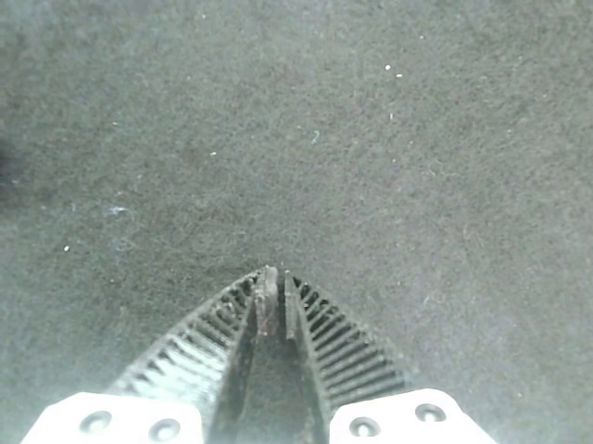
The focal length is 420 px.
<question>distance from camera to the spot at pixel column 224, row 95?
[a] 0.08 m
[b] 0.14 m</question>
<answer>b</answer>
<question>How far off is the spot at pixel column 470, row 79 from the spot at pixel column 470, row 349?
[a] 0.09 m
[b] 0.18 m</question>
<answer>a</answer>
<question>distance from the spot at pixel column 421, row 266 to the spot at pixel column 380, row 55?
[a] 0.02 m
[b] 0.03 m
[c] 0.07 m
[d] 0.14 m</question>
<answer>c</answer>
